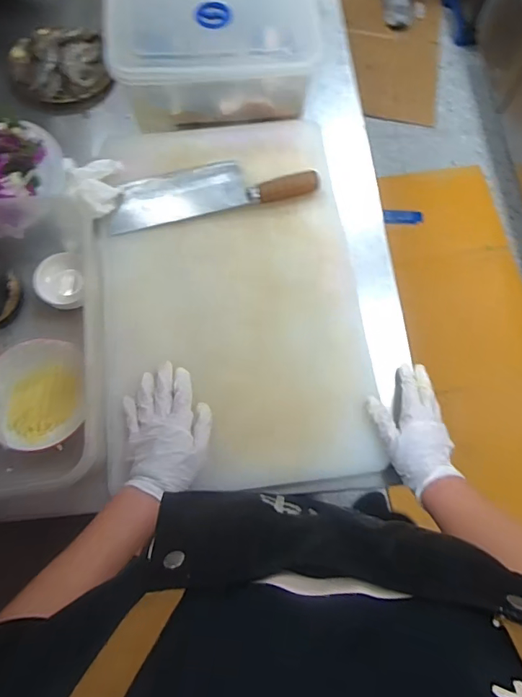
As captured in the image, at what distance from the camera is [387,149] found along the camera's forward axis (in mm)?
1781

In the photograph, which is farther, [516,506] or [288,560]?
[516,506]

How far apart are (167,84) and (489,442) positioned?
136.9cm

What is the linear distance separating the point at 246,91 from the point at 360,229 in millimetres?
277

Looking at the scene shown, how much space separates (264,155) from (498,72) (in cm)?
146.3

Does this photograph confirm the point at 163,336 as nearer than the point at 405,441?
No

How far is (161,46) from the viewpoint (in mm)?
711

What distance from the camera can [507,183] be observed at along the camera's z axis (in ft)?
5.55

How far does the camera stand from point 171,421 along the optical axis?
562 millimetres

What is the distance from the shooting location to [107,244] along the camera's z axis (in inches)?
25.88

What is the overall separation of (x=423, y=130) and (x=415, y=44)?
391 millimetres

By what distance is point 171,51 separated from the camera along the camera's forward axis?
719mm

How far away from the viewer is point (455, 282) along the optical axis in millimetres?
1613

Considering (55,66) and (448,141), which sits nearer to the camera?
(55,66)

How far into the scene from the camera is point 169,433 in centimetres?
55.3

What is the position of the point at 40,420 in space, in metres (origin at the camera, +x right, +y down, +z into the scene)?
(-0.266, 0.087, 0.580)

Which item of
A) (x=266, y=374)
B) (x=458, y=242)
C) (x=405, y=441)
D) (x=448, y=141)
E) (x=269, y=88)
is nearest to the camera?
(x=405, y=441)

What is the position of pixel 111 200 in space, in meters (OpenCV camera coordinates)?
(-0.208, -0.206, 0.669)

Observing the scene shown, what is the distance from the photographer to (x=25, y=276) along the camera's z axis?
63.9cm

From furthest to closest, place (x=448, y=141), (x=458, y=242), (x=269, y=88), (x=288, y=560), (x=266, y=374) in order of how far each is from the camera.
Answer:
(x=448, y=141), (x=458, y=242), (x=269, y=88), (x=266, y=374), (x=288, y=560)

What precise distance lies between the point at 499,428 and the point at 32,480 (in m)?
1.38

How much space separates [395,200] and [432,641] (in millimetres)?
1584

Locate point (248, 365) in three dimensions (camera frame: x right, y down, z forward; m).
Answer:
(-0.016, 0.022, 0.626)
